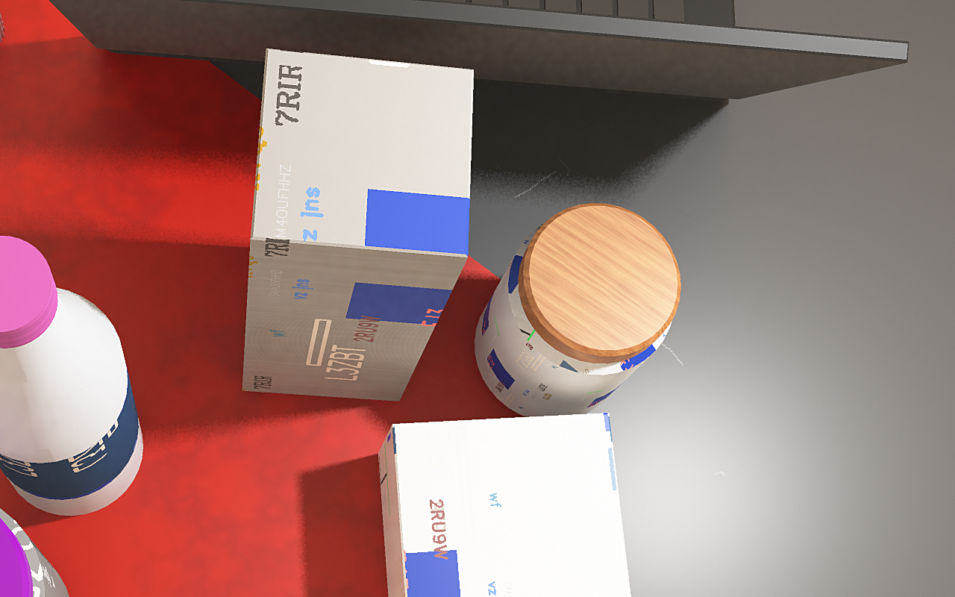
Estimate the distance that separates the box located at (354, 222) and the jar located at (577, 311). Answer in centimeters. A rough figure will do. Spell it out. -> Thirteen centimetres.
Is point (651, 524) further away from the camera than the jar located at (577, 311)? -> Yes.
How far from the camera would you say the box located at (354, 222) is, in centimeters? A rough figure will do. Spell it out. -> Forty-eight centimetres.
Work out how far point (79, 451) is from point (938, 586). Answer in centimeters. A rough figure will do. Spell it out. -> Forty-one centimetres.
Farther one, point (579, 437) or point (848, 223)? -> Point (848, 223).
